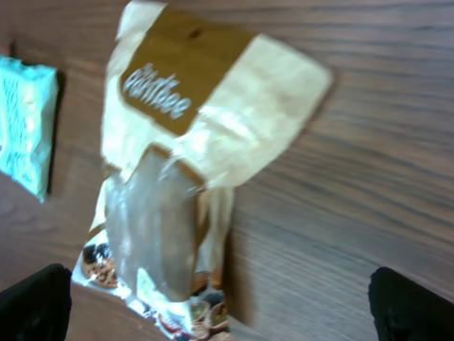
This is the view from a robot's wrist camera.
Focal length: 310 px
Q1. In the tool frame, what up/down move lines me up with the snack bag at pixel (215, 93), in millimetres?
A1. 43mm up.

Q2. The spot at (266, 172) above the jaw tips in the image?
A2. Yes.

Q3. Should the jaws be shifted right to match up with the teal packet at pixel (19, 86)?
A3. No.

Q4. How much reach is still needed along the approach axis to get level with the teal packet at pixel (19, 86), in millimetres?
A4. 171mm.

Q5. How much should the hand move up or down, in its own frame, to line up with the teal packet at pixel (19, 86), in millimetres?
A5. 31mm up.

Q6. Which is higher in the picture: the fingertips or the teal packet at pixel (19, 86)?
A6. The teal packet at pixel (19, 86).

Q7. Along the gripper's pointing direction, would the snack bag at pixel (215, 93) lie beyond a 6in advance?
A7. No.

